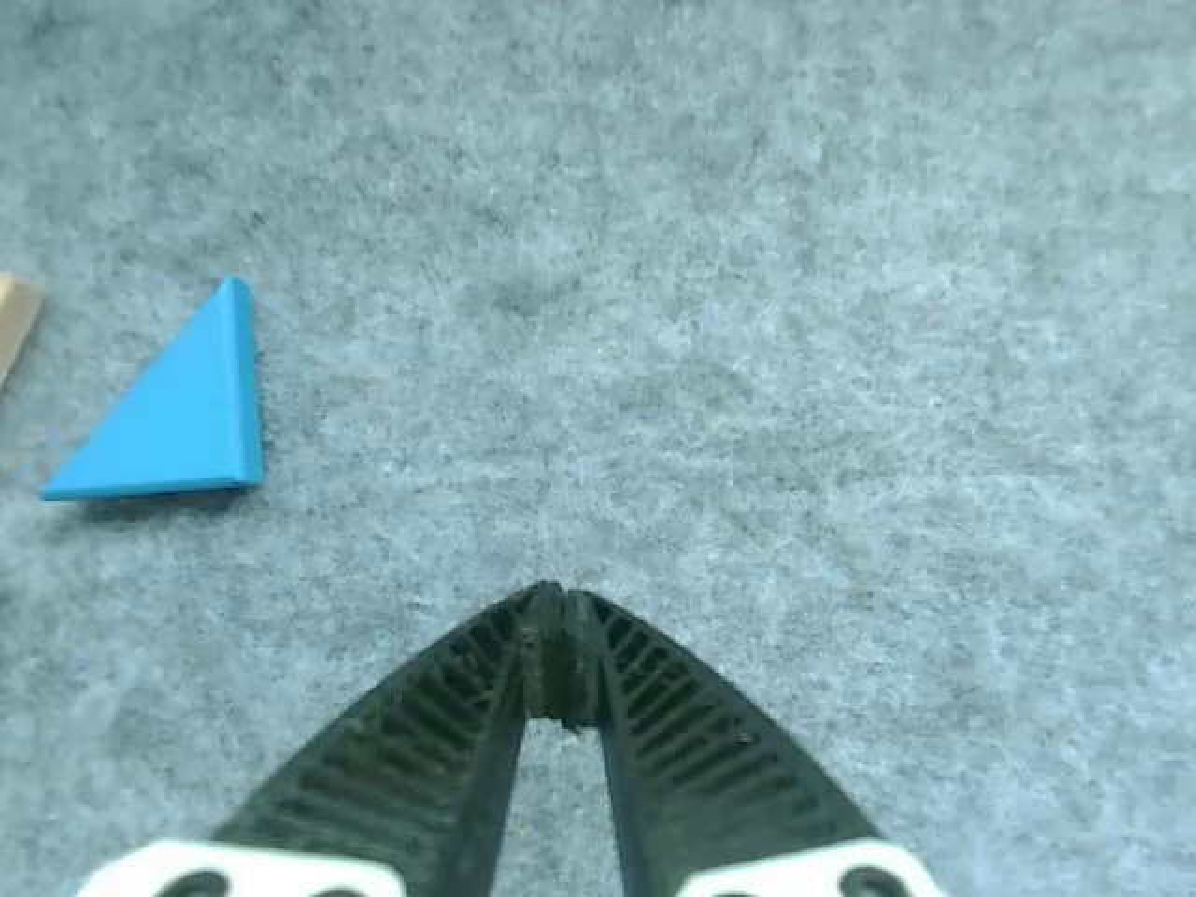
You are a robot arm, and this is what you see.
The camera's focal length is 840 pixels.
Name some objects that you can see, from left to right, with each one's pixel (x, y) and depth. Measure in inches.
wooden block: [19, 301]; 5.6 in
blue triangular block: [191, 419]; 5.4 in

